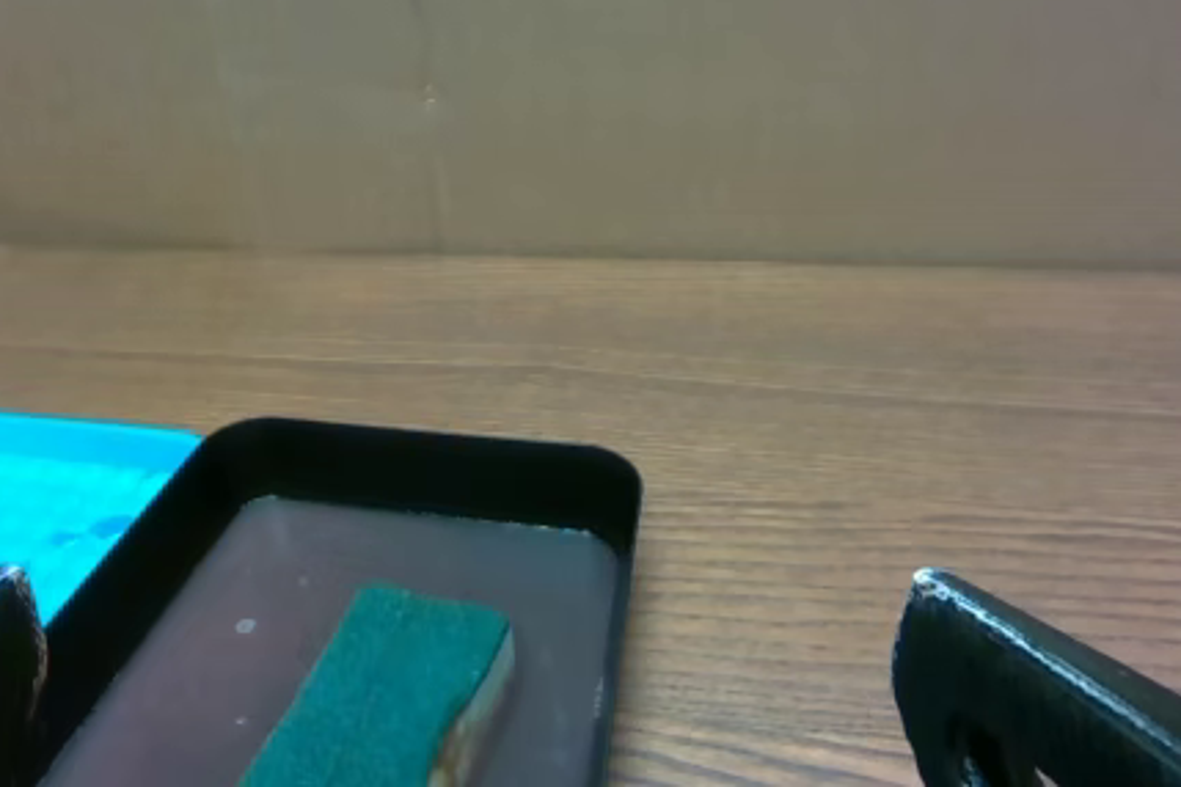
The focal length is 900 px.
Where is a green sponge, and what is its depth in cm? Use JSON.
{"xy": [381, 727], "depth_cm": 25.8}
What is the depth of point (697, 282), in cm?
58.2
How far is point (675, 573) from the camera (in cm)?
35.0
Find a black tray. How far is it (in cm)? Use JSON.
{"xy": [309, 510], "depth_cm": 39.6}
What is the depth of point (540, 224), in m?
0.637
